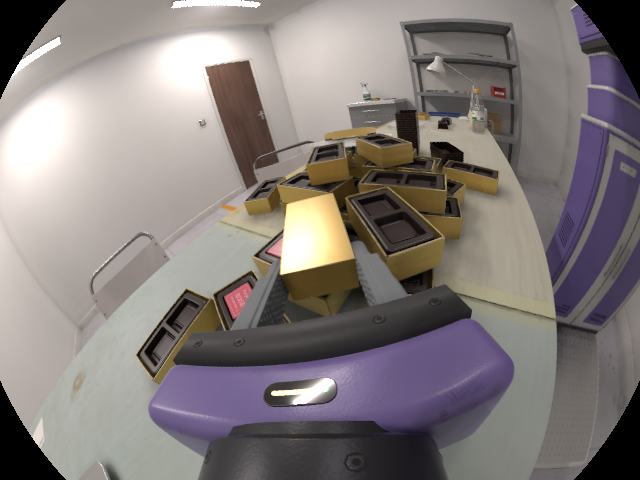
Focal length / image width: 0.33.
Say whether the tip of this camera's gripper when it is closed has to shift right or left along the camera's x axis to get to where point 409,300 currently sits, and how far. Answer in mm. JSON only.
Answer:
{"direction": "right", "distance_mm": 32}

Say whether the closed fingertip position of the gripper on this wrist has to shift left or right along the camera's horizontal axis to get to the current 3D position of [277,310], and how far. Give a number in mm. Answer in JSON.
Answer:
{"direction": "left", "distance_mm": 28}

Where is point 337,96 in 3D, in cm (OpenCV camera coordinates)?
(26.3, -215.4, 264.9)

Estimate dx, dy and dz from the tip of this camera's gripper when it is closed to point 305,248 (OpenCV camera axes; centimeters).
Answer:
(-1.2, -1.3, -1.1)

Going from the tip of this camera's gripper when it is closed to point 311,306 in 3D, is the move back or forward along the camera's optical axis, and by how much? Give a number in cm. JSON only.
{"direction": "forward", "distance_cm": 2.3}

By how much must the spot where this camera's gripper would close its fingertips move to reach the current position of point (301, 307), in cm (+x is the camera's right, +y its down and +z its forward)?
(-2.0, 5.4, 3.7)

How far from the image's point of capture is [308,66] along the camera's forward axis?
8.242 ft

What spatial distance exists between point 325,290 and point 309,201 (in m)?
0.115

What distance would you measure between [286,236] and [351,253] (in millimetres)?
68

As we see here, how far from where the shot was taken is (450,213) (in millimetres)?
249

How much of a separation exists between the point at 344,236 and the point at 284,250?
0.052 m

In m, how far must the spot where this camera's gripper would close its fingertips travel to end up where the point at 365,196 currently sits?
0.111

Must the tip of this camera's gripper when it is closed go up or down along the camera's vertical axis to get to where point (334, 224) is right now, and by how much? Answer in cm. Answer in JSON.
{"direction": "up", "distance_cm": 3.4}

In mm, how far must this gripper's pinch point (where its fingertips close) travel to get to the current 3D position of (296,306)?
71

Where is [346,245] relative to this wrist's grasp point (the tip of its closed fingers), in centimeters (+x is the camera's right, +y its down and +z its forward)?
(2.1, -1.6, -2.0)

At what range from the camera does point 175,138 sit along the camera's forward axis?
6.355ft

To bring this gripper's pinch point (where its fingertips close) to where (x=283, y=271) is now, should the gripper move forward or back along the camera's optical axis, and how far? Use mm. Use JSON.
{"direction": "back", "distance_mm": 28}

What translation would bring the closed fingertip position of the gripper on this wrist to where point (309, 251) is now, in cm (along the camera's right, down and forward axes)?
(-0.8, -1.1, -1.6)

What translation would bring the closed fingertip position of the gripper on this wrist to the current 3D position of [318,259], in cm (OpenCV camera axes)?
(-0.1, -0.5, -2.6)

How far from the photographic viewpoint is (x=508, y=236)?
218 millimetres
